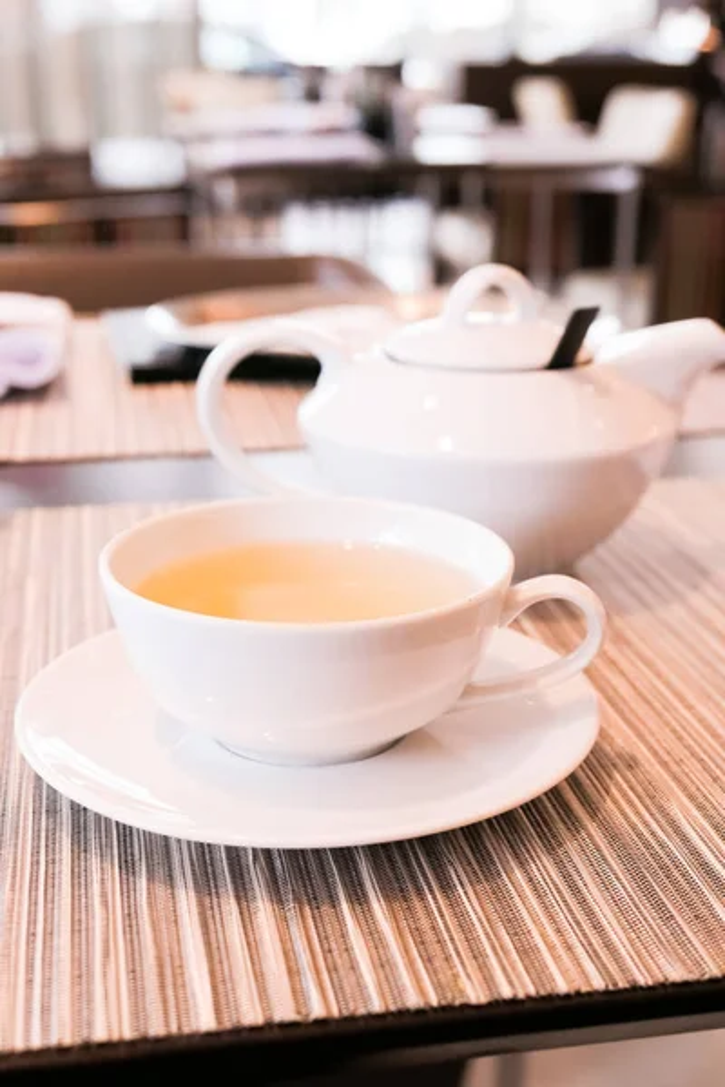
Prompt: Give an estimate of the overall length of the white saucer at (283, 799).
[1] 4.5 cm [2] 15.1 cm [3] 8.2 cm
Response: 2

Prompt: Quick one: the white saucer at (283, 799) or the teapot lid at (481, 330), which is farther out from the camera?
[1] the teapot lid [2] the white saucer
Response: 1

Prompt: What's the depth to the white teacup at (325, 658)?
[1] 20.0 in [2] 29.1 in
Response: 1

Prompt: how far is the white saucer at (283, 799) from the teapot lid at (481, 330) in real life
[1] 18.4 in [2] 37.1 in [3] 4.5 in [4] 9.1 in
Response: 4

